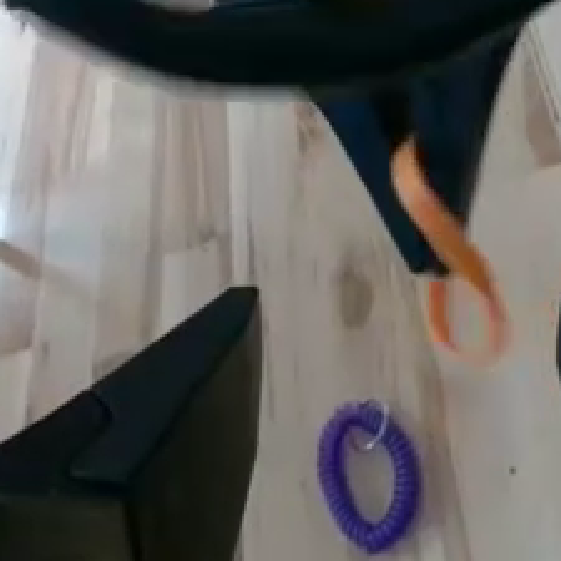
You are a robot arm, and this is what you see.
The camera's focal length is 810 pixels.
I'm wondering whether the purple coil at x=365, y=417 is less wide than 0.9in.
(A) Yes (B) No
B
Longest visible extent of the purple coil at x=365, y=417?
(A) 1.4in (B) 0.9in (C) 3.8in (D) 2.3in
D
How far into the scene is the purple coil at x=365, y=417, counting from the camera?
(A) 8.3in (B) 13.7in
B
